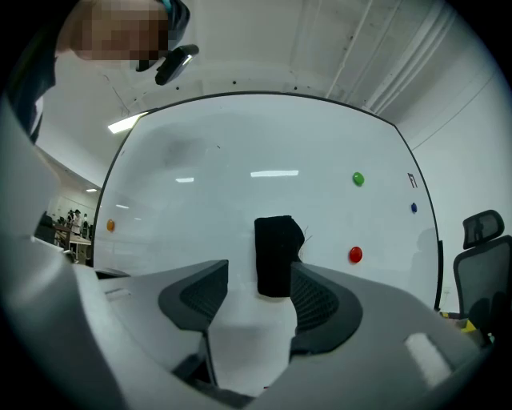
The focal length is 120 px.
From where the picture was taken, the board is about twenty-two centimetres away.
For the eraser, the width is six centimetres.
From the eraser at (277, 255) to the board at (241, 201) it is eleven centimetres.
